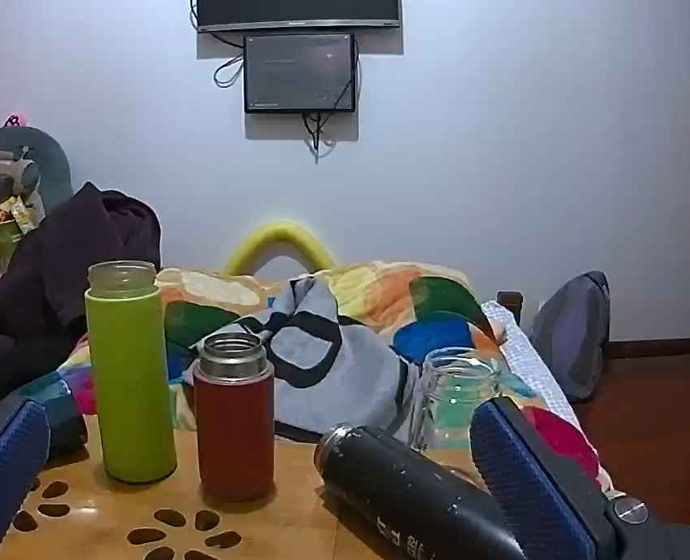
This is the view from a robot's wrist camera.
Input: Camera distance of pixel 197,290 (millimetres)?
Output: It's 1019 millimetres away.
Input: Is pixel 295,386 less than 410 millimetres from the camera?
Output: no
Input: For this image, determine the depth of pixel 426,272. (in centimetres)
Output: Close to 110.5 centimetres.
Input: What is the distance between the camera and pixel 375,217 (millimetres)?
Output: The depth is 1866 millimetres.
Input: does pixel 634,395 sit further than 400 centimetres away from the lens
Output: no
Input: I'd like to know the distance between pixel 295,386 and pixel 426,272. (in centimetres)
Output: Around 55.6 centimetres, point to point.
